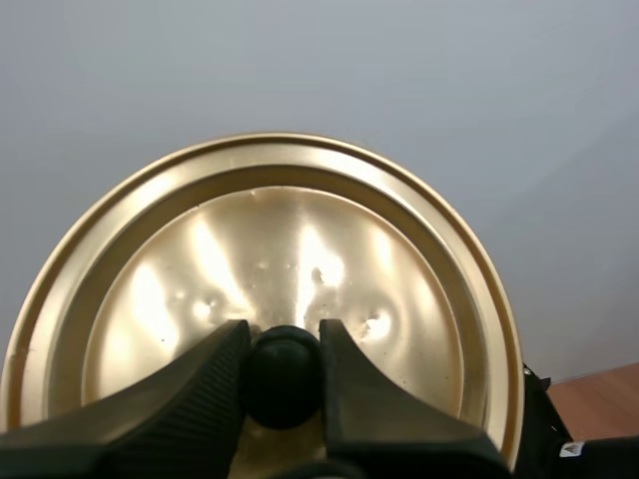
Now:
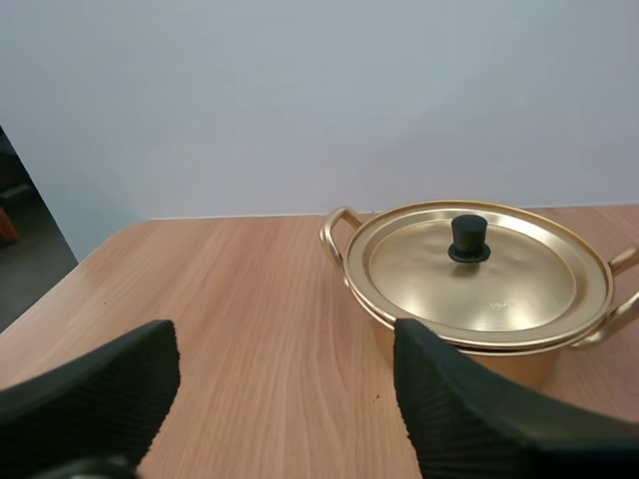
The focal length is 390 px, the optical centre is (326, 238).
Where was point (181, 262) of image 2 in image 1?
out of view
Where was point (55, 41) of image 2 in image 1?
out of view
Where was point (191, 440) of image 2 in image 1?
out of view
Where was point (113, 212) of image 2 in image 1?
out of view
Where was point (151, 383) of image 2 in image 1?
on the gripper
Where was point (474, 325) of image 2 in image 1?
out of view
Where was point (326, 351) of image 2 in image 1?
out of view
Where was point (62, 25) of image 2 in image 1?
out of view
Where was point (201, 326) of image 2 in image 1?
out of view
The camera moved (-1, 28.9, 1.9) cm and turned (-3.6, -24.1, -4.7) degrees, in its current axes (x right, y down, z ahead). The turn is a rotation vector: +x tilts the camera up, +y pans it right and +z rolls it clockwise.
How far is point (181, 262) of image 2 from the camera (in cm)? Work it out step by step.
Match in image 1: out of view, so can't triangulate
Depth ≈ 43.3 cm
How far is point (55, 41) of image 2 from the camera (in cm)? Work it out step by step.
Match in image 1: out of view, so can't triangulate
Depth ≈ 41.8 cm
